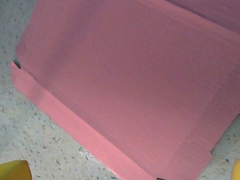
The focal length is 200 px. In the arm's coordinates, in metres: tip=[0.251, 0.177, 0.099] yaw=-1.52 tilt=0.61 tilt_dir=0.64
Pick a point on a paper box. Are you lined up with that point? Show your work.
Paper box: pixel (137, 61)
Spot straight below the gripper: (168, 138)
Gap right in the image: about -0.027 m
Gap up in the image: about 0.068 m
Image right, in the arm's axes = (cos(yaw), sin(yaw)) = (cos(-1.52), sin(-1.52)) = (0.051, -0.999)
Image up, in the arm's axes = (-sin(yaw), cos(yaw)) = (0.999, 0.051)
Move = gap right * image right + gap up * image up = -0.027 * (0.051, -0.999) + 0.068 * (0.999, 0.051) = (0.067, 0.030) m
Target = tip + move = (0.251, 0.177) + (0.067, 0.030) = (0.318, 0.207) m
Length of the move = sqrt(0.067^2 + 0.030^2) = 0.073 m
Lined up (within 0.02 m)? 0.073 >= 0.02, so no
